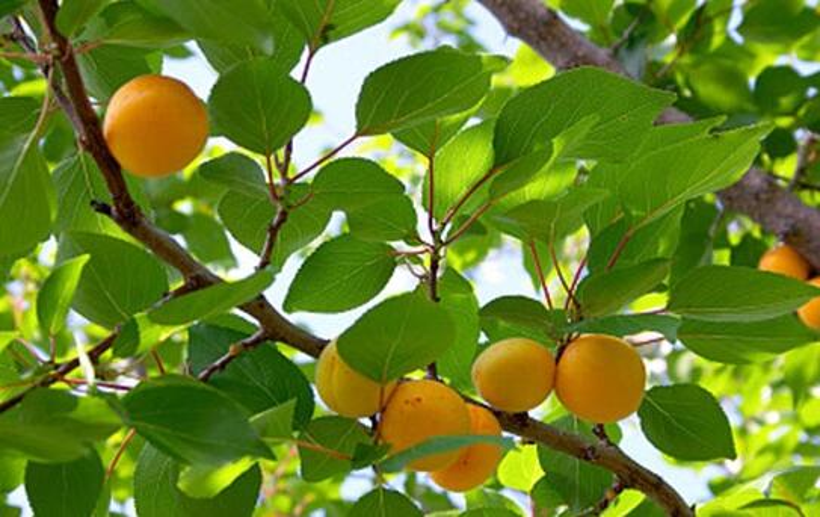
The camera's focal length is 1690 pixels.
Across, is the apricot near x=154, y=126 bigger than 0.9 inches? (yes/no)
=> Yes.
how long the thin twig near x=233, y=354 in real life
=> 1.3 inches.
Length of the cluster of apricot near x=500, y=383?
=> 5.3 inches.
Say the depth of the green leaf near x=574, y=106.
=> 28.8 inches.
